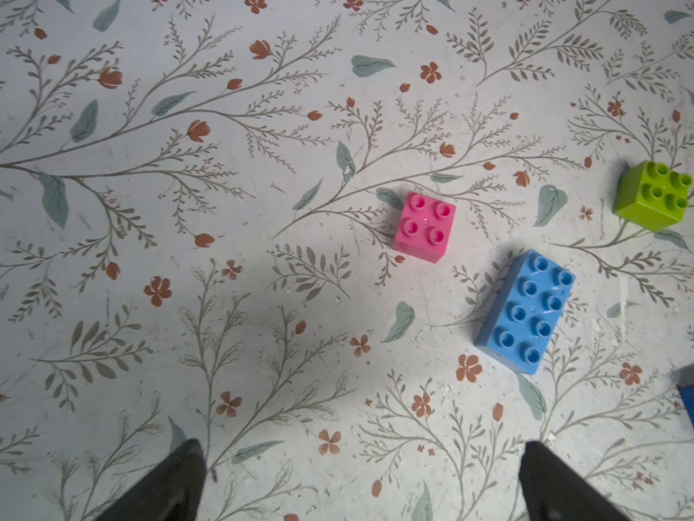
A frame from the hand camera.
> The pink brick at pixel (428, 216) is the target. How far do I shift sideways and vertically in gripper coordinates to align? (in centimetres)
Shift 3.7 centimetres right and 3.4 centimetres up.
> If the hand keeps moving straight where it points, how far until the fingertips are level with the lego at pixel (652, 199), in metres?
Around 0.136 metres to go.
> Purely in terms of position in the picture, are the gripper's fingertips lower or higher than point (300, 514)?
The gripper's fingertips are higher in the picture.
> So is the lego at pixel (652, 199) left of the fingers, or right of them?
Going by the photo, right.
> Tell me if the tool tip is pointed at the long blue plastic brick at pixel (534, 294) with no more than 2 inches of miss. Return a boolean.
False
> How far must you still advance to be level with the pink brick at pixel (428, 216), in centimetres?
Estimated 12.6 centimetres.
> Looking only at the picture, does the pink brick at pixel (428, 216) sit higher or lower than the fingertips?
In the picture, the pink brick at pixel (428, 216) appears higher than the fingertips.
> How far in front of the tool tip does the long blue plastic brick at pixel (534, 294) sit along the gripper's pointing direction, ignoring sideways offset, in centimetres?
Something like 9.6 centimetres.
